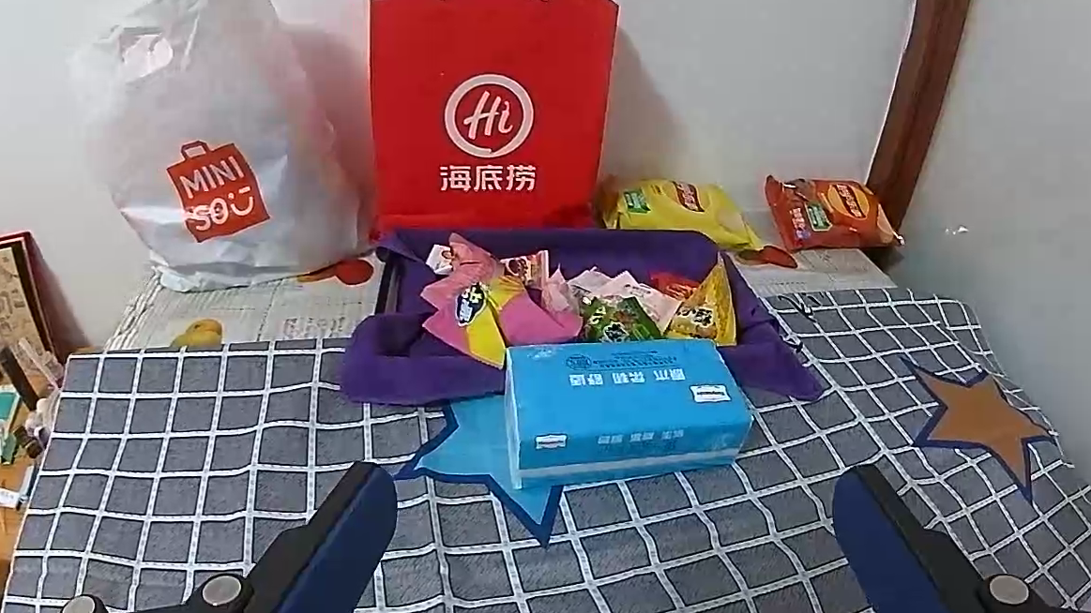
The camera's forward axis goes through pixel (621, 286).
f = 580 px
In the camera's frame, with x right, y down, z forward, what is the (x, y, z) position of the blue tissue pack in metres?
(-0.015, 0.064, 0.354)
